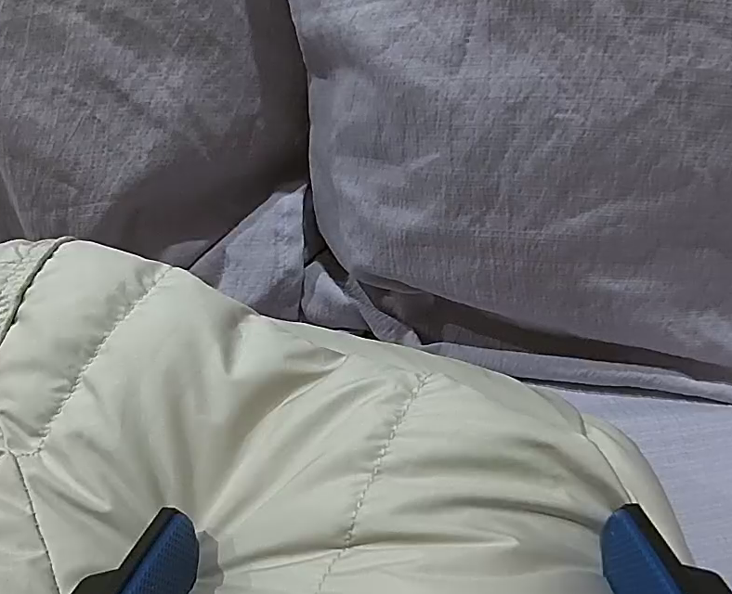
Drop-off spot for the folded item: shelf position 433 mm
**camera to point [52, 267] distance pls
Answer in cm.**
Depth: 15.6 cm.

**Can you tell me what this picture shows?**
A pale, puffy quilted item lies in front of two grey pillows on a light surface, with the blue-and-black tips of a gripper at the bottom edge.

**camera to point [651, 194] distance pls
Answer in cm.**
Looks like 18.4 cm.

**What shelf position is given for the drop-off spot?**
The shelf position given is 433 mm.

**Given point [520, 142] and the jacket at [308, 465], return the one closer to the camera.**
The jacket at [308, 465] is closest.

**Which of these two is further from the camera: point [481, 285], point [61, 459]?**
It would be point [481, 285].

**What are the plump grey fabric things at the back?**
Pillows or cushions

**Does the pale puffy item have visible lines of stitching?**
Yes, lines of stitching run across it.

